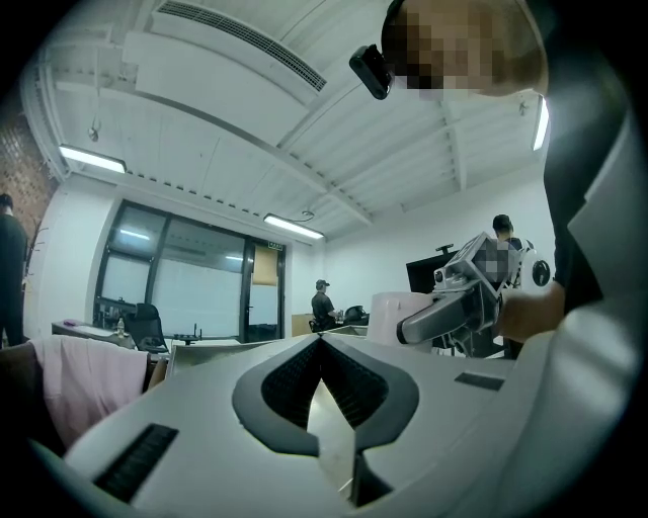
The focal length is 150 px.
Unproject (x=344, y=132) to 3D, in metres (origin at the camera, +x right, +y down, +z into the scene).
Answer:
(0.240, -1.448, 1.440)

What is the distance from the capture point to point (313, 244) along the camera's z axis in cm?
418.2

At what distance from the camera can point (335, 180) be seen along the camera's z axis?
7.297 feet

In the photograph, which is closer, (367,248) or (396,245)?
(396,245)

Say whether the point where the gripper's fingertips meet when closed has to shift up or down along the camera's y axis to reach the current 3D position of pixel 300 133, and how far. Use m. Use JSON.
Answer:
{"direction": "up", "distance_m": 1.479}

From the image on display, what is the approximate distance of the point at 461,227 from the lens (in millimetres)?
2013

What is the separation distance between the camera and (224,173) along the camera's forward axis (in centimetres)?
181.2

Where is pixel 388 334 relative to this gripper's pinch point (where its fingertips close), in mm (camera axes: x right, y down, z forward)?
(58, 24, 30)

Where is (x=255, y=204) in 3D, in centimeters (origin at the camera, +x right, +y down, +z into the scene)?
(-126.6, -100.6, 262.5)

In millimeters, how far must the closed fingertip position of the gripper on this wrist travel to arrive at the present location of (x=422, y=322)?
84

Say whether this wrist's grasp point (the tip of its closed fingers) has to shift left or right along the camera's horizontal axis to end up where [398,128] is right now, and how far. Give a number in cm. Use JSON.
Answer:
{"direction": "right", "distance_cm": 85.4}

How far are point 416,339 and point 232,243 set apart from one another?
3509 mm

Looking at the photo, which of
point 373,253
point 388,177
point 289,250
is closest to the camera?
point 388,177

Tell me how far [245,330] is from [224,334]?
1.362 feet

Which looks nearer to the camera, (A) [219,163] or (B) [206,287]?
(A) [219,163]

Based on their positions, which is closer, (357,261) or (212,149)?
(212,149)

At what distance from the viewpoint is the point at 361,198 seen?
2652mm

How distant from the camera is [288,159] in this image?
5.220 feet

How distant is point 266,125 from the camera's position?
101.0 centimetres

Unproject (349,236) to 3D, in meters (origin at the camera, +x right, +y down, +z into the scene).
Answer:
(0.623, -0.537, 3.582)

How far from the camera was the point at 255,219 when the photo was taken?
295.7 cm

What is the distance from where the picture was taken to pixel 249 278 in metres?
2.995

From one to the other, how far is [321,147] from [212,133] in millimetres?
1301

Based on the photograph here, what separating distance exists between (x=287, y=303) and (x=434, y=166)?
380.3 centimetres

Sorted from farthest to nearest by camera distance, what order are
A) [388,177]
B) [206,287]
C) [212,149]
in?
[206,287] → [388,177] → [212,149]

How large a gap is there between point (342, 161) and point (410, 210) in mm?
1691

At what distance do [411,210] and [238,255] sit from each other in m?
3.634
